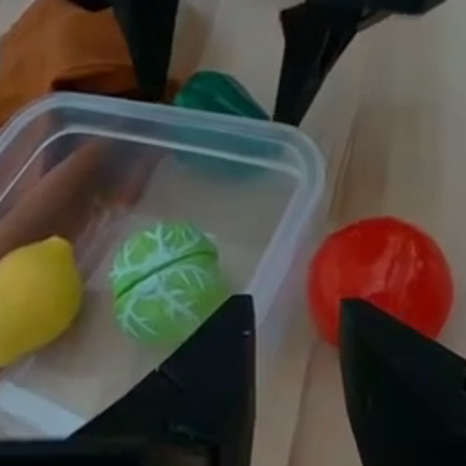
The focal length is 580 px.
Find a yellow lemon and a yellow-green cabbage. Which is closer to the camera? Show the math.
Yellow lemon: at (29, 298), depth ≈ 25.7 cm
Yellow-green cabbage: at (162, 278), depth ≈ 23.1 cm
Comparison: 23.1 < 25.7
Closer to the camera: yellow-green cabbage
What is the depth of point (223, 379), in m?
0.073
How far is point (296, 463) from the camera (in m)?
0.218
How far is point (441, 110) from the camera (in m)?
0.290
